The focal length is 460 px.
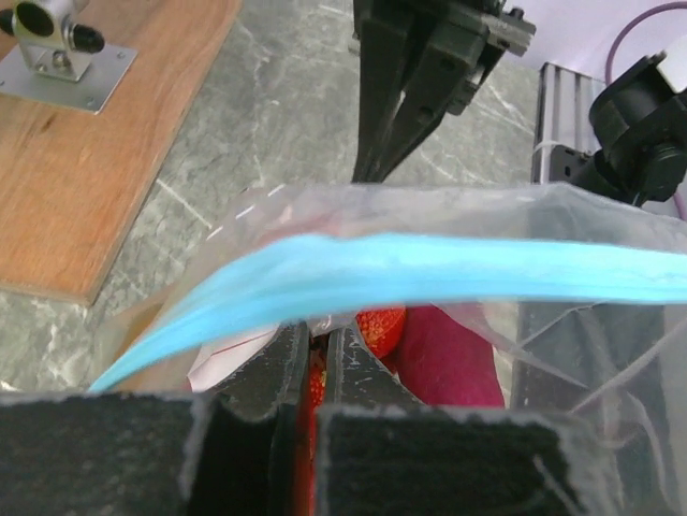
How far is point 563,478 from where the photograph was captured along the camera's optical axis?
3.0cm

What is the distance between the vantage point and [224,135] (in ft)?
1.43

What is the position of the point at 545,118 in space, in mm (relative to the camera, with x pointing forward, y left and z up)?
(560, -246, 169)

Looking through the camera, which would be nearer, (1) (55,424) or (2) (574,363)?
(1) (55,424)

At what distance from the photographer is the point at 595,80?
642mm

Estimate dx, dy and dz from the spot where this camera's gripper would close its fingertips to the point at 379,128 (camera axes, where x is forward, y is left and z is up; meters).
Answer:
(0.088, -0.023, 0.085)

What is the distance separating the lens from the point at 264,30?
21.69 inches

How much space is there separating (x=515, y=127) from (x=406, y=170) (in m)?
0.18

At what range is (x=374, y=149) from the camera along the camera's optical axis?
9.72 inches

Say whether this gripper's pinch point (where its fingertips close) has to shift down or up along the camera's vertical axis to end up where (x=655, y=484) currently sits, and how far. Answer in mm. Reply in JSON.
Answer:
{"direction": "down", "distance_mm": 129}

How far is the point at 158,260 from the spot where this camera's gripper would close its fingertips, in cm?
23.9

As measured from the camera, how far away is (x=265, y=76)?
499mm

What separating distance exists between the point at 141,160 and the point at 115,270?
100 mm

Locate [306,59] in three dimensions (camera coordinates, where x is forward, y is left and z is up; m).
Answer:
(0.534, 0.043, 0.228)

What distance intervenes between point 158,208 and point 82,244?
67 mm

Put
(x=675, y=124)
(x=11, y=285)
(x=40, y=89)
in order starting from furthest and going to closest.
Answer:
(x=40, y=89) > (x=675, y=124) > (x=11, y=285)

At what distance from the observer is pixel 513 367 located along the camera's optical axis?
354 mm

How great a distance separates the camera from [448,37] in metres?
0.19

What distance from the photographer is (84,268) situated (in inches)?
12.44

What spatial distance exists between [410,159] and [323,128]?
9.3 cm

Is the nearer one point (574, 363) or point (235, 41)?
point (574, 363)

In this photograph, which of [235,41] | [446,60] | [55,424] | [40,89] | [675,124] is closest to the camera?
[55,424]

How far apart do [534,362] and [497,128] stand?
0.29m

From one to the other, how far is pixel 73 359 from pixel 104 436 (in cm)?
30.9

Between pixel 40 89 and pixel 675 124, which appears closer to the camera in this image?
pixel 675 124

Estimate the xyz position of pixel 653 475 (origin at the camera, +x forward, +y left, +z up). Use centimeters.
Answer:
(30.0, -20.5, -14.4)

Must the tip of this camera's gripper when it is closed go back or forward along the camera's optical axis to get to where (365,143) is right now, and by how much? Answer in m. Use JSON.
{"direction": "forward", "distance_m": 0.098}
